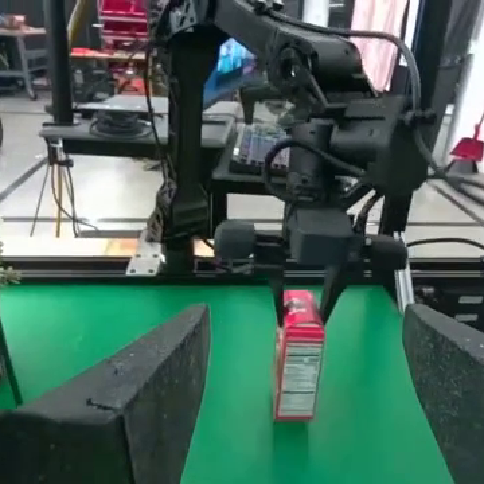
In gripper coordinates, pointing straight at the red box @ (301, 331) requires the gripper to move down.
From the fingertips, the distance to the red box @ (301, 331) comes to 324 mm.
